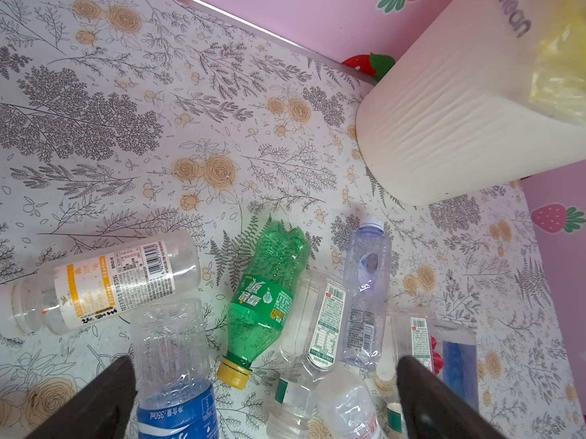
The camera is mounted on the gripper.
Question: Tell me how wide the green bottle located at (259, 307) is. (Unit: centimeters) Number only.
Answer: 5.6

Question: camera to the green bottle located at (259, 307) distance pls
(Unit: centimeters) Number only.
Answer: 26.0

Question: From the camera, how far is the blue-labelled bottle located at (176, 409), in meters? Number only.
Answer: 0.211

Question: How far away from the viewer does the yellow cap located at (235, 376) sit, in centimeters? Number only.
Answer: 25.1

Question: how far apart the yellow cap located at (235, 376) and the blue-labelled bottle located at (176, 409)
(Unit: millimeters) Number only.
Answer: 58

